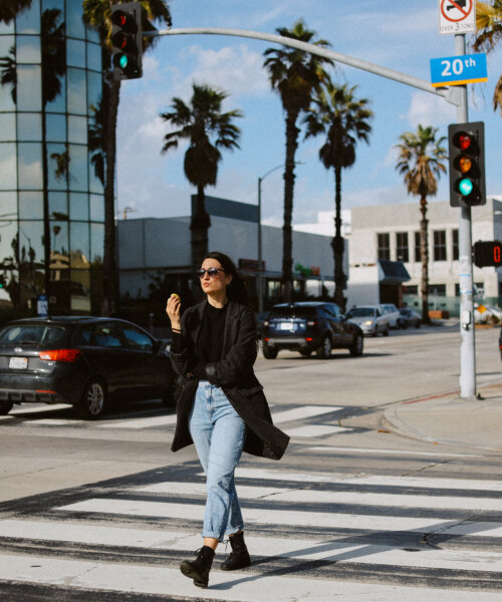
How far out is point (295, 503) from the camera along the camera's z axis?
7.63 meters

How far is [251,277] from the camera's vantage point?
54.8 meters

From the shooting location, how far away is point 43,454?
1043 centimetres

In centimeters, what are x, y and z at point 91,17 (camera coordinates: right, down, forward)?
(-596, -1062, 3425)

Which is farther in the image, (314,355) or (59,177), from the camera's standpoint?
(59,177)

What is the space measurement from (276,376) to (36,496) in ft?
45.5

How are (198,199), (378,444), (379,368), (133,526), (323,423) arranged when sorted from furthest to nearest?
(198,199)
(379,368)
(323,423)
(378,444)
(133,526)

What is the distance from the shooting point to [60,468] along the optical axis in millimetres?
9461

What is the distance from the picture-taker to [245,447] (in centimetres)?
541

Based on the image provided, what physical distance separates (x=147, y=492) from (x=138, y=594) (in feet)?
10.2

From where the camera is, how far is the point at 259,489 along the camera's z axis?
27.2ft

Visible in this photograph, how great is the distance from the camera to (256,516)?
23.3 ft

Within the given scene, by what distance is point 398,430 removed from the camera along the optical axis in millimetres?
12570

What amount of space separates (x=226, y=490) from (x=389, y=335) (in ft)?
150

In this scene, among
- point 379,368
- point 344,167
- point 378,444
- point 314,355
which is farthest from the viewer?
point 344,167

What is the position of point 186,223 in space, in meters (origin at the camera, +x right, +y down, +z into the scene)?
(-3.48, -4.18, 49.16)

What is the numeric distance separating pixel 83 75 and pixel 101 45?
77.9 inches

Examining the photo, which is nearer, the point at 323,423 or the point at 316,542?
the point at 316,542

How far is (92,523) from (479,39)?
18547 mm

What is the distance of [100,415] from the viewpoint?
45.8 ft

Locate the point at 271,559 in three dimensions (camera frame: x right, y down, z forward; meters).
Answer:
(0.13, 1.64, 5.79)

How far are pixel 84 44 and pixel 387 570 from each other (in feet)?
140

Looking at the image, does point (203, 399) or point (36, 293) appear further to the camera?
point (36, 293)
